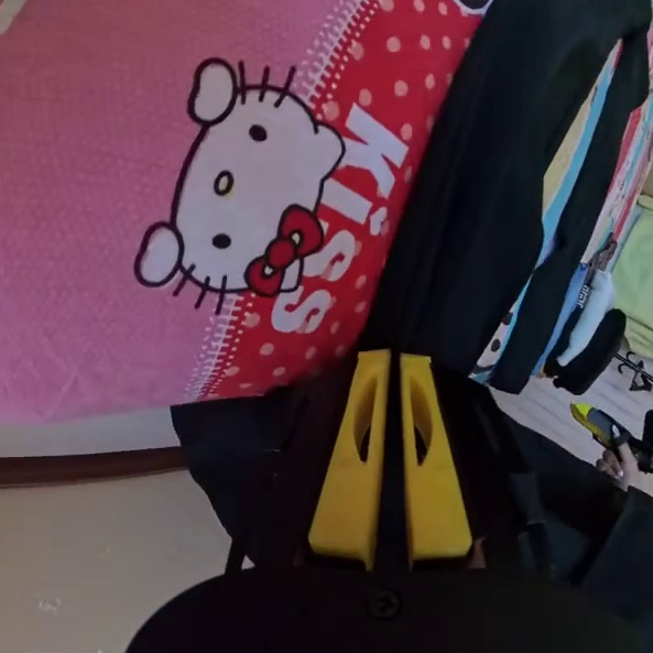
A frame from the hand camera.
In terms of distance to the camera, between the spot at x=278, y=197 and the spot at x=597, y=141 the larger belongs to the spot at x=597, y=141.
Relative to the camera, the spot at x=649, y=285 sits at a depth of 124.5 centimeters.
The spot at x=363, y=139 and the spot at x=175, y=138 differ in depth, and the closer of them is the spot at x=175, y=138.
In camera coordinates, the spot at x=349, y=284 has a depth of 17.8 centimeters.
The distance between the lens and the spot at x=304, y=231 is 14.5 centimeters.
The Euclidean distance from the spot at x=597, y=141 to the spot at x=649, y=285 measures 178.2 centimeters.
